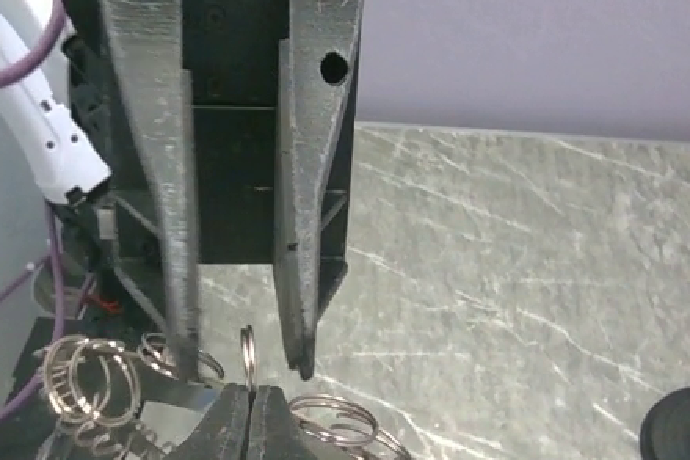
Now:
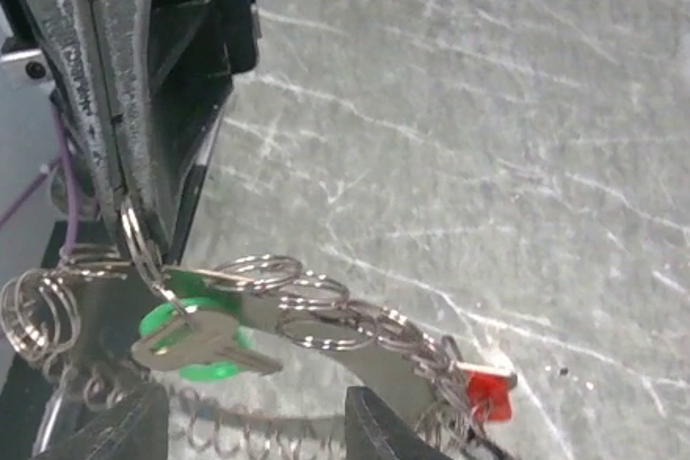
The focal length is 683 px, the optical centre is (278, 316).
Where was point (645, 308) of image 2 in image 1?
[586, 437]
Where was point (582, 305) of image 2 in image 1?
[530, 431]
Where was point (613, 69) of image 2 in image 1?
[559, 218]
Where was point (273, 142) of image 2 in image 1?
hidden
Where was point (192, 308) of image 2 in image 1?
moved
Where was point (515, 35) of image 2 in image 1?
[473, 180]
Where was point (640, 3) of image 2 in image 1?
[581, 163]
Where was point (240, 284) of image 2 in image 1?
moved
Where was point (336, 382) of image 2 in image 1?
out of view
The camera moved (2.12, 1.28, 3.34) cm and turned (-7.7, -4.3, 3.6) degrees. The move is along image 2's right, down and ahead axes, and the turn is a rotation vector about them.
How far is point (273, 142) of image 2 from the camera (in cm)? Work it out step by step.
Match in image 1: hidden, so can't triangulate
Depth: about 61.6 cm
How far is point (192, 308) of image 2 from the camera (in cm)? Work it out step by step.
Match in image 1: it moved, so can't triangulate
Depth: about 15.8 cm
